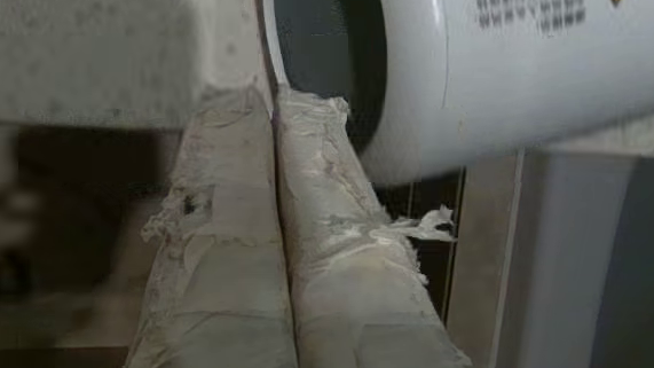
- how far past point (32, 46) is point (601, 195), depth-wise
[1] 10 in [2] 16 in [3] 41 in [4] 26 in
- [2] 16 in
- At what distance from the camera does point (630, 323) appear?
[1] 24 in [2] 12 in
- [1] 24 in
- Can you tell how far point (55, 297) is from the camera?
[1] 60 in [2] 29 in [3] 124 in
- [2] 29 in
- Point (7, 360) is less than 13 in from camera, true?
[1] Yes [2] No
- [2] No
